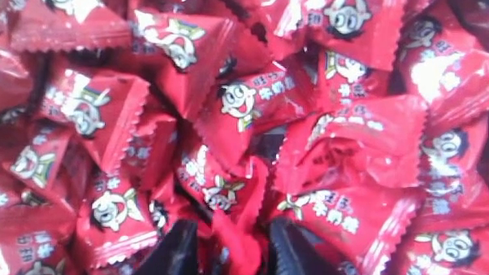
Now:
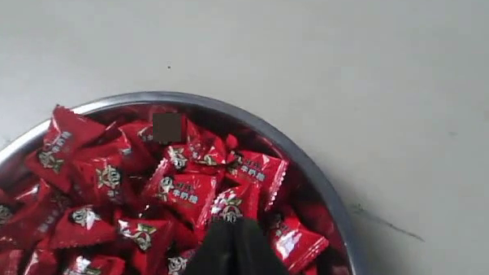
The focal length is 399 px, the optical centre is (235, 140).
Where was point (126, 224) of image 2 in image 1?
[149, 20]
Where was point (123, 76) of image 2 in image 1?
out of view
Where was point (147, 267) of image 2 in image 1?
[187, 97]
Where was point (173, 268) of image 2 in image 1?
[231, 103]
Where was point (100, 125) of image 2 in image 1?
out of view
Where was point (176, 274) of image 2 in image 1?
[236, 113]
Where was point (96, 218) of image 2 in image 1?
[94, 3]
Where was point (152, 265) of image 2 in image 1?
[195, 95]
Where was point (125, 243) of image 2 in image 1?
[149, 53]
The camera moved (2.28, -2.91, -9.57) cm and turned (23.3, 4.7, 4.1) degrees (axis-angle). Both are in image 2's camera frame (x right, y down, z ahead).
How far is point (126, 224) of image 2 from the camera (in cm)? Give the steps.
In image 1: (149, 20)
Lens distortion: small
Without the rotation = (149, 20) rotated by (-23.3, -4.7, -4.1) degrees = (115, 193)
Shift in y = 193 - 224 = -31 px
Pixels from centre = 193 - 140 = 53 px
Depth = (focal length × move down - pixels from centre × move ahead) / shift = (399 × (-2.91) - 53 × (-9.57)) / (-31) = (-1161.09 - (-507.21)) / (-31) = -653.88 / (-31) = 21.1 cm
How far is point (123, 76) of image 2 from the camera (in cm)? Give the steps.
In image 1: out of view, so can't triangulate
Estimated depth ≈ 29.5 cm
